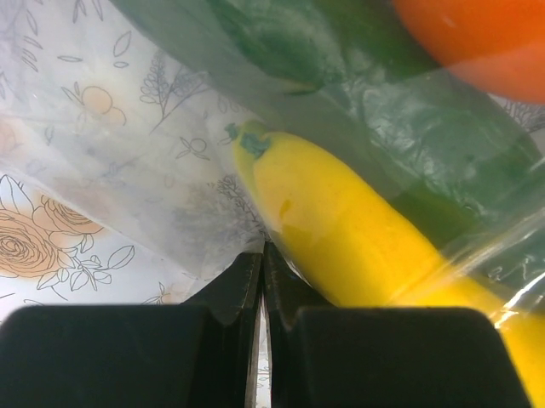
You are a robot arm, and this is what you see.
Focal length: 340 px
Query: Quick check: how far is pixel (232, 267) from pixel (218, 217), in centimeters? Number only.
Result: 4.0
Query: Camera distance of pixel (535, 122), in centimeters? Number only.
Result: 11.7
Query: Please tell me the depth of pixel (312, 295) as seen from the camera. (in centimeters) Number only.
Result: 8.5
Query: depth check: pixel (14, 170) vs pixel (232, 267), which is farther
Result: pixel (14, 170)
